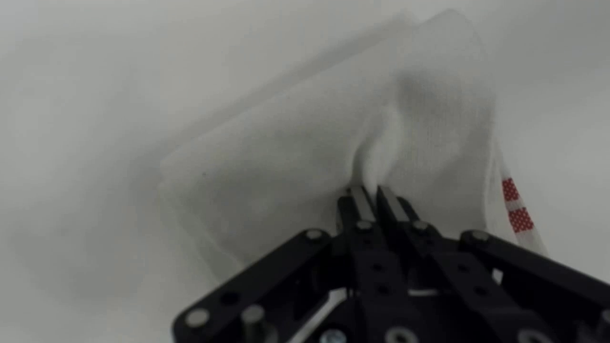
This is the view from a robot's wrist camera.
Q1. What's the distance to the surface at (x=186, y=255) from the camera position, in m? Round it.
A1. 0.18 meters

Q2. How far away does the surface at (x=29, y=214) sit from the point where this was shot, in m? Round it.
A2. 0.17 meters

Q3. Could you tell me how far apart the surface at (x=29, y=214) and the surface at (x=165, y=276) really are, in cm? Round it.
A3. 7 centimeters

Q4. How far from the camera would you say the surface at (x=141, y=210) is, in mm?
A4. 175 millimeters

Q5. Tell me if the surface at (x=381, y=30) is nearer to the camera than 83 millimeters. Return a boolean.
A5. false

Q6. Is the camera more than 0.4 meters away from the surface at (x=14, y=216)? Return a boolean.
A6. false

